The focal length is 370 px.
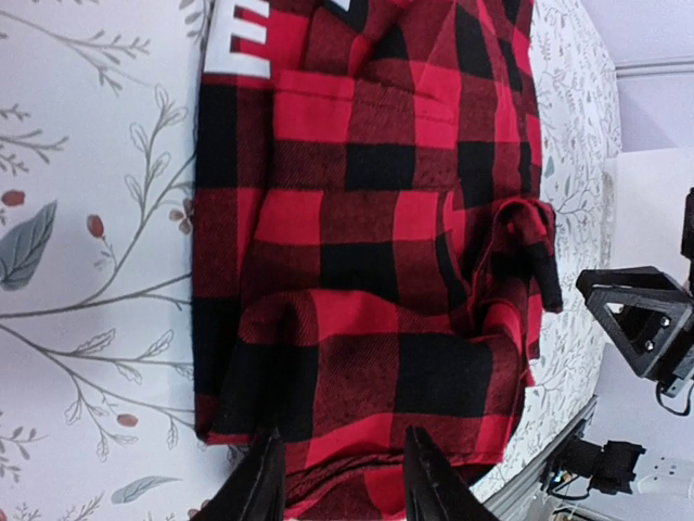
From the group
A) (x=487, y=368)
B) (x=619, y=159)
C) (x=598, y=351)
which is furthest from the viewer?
(x=598, y=351)

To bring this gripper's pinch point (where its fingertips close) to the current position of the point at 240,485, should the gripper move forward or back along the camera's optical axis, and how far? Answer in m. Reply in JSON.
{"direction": "back", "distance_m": 0.030}

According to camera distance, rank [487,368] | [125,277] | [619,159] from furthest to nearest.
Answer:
1. [619,159]
2. [487,368]
3. [125,277]

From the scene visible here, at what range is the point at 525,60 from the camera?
0.251 meters

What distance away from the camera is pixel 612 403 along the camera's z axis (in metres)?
0.623

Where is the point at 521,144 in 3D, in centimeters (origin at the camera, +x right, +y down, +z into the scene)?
(12.6, -7.8, 23.4)

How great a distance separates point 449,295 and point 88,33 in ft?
0.623

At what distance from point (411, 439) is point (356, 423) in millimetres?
59

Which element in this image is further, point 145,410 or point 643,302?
point 643,302

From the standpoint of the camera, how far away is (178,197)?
120mm

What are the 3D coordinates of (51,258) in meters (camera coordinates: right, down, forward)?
(-0.095, 0.001, 0.094)

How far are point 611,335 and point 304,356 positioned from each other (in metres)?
0.234

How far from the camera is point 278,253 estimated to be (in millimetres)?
130

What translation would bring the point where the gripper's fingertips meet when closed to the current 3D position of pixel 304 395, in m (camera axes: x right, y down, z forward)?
(-0.014, -0.004, 0.027)

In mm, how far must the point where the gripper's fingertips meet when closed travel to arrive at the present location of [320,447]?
44

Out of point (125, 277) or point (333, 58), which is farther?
point (333, 58)

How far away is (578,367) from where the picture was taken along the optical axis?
0.471m

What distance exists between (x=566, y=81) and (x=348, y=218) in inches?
15.06

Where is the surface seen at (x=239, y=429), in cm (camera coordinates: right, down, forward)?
(-3.9, 6.5, 12.5)

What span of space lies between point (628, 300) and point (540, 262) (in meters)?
0.083

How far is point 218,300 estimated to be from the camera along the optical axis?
0.411ft

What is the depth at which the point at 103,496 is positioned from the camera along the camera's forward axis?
10.5 cm

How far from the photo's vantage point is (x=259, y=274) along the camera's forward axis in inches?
5.05

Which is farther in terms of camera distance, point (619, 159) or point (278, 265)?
point (619, 159)

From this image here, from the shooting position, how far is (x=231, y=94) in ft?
0.391

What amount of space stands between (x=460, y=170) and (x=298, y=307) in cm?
12.6

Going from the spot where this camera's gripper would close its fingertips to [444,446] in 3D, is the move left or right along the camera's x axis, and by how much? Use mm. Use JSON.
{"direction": "right", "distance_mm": 44}
